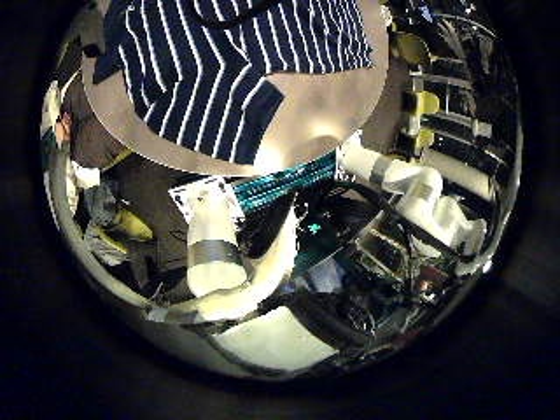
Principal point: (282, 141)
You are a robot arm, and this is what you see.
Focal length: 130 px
### So which is further, pixel (242, 156) or pixel (342, 147)?
pixel (342, 147)

### Pixel (294, 125) — depth, in centimetres? Just the number.
24.4

### how far pixel (347, 114) from pixel (387, 88)
I need it in centimetres. Just the number.
225.1

### Pixel (329, 28) is how far from the camera, in centimetres? Just the number.
21.3

### Estimate the distance between the camera and pixel (398, 105). I need it in centimetres. Just the number.
200.5

### Judging by depth only, is pixel (387, 88) nearer to the viewer than pixel (347, 114)?
nope

